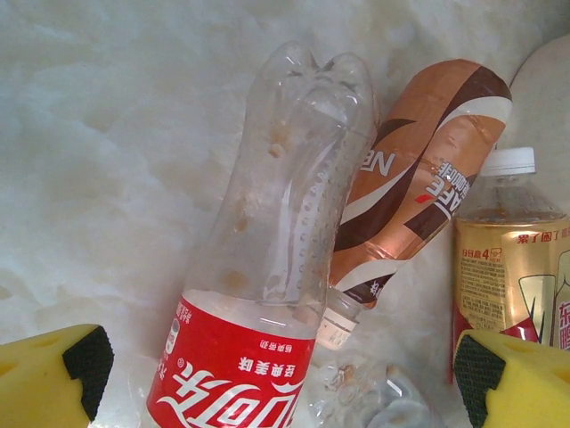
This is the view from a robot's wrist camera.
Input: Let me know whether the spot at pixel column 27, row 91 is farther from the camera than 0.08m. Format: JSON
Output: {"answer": true}
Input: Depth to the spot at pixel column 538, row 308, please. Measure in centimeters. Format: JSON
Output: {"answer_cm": 20.9}
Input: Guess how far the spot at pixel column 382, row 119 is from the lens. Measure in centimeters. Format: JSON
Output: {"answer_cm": 22.4}
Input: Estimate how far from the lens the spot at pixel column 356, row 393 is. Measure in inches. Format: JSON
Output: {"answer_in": 8.9}
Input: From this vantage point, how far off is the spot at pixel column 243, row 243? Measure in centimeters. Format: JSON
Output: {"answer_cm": 13.7}
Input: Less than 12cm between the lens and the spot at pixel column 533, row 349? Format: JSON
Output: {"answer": true}
